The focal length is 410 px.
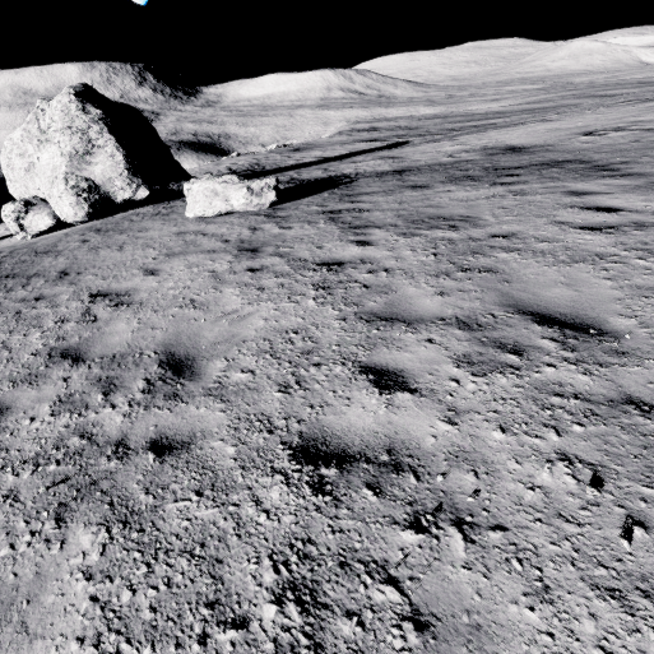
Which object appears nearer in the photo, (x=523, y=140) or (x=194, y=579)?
(x=194, y=579)

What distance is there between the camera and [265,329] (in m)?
5.02

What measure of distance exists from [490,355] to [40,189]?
20343 mm

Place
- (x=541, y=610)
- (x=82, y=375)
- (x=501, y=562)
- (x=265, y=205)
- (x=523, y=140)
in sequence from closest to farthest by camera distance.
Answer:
(x=541, y=610) < (x=501, y=562) < (x=82, y=375) < (x=265, y=205) < (x=523, y=140)

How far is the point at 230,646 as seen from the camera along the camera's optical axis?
210 cm

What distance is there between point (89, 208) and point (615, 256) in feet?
59.8

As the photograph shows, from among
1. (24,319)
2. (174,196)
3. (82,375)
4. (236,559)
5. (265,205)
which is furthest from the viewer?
(174,196)

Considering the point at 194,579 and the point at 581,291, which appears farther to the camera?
the point at 581,291

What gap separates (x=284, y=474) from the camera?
3.01 meters

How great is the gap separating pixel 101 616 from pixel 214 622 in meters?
0.67

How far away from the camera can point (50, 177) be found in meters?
16.8

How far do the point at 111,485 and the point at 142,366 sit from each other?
1773 millimetres

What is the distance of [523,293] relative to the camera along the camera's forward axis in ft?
16.0

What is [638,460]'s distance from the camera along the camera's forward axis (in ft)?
8.96

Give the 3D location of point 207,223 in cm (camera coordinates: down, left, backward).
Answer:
(-297, 345, -1139)

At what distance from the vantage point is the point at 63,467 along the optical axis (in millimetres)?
3375

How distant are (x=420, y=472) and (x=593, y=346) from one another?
2.18m

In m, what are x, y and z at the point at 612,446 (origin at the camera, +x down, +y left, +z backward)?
(0.79, -1.90, -2.85)

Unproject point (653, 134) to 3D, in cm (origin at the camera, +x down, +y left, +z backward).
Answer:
(-575, -966, -1225)

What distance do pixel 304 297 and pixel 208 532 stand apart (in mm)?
3507

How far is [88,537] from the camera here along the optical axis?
2754 millimetres

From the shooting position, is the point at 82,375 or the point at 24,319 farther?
the point at 24,319

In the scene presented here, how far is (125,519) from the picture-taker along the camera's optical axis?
2841mm
